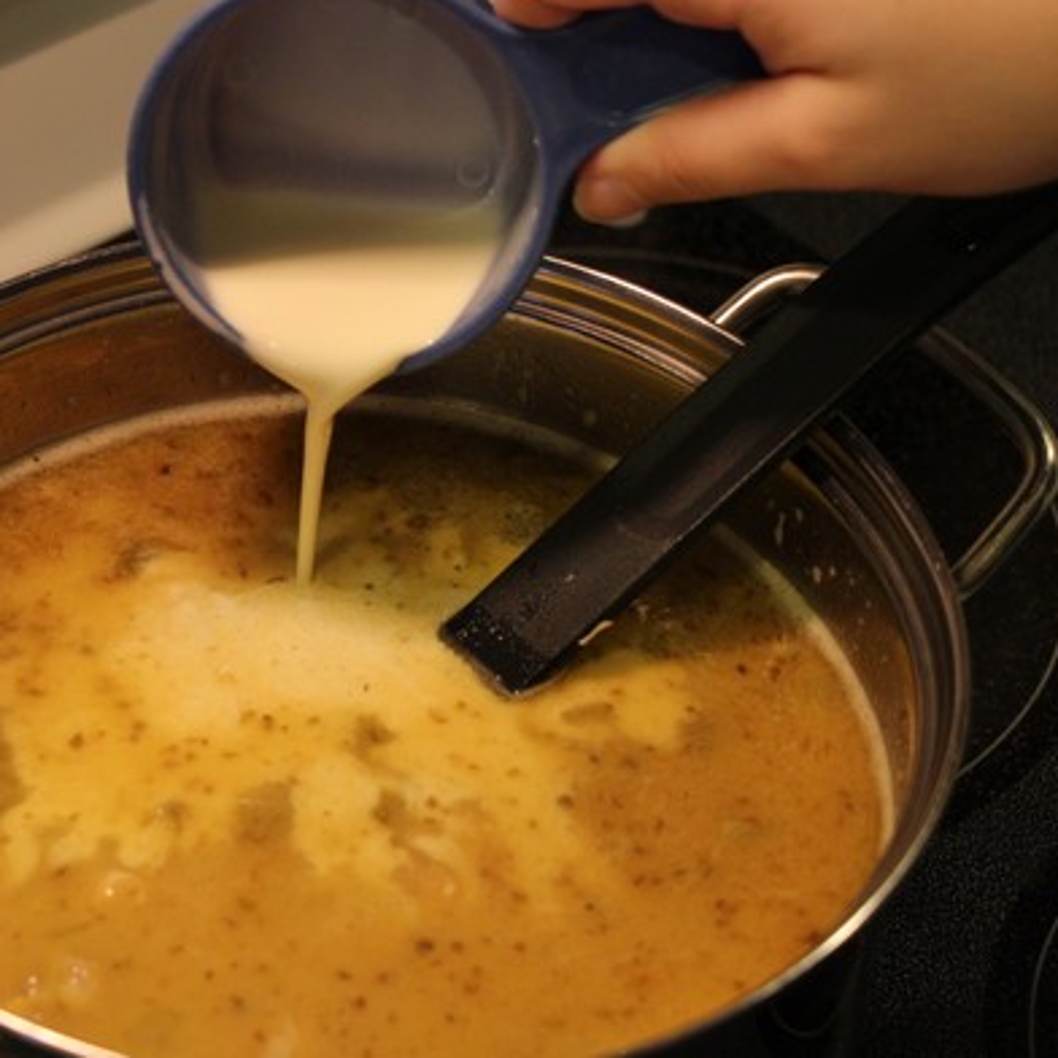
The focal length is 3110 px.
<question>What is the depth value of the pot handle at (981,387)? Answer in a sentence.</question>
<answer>The camera is separated from the pot handle at (981,387) by 25 inches.</answer>
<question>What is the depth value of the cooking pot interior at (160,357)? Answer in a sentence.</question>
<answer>The camera is separated from the cooking pot interior at (160,357) by 27 inches.</answer>
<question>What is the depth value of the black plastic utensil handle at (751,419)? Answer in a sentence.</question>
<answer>The camera is separated from the black plastic utensil handle at (751,419) by 24 inches.</answer>
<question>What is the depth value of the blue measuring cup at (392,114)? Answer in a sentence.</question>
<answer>The camera is separated from the blue measuring cup at (392,114) by 24 inches.</answer>
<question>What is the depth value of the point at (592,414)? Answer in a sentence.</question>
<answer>The camera is separated from the point at (592,414) by 28 inches.</answer>
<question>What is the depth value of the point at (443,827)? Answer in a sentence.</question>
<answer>The camera is separated from the point at (443,827) by 24 inches.</answer>
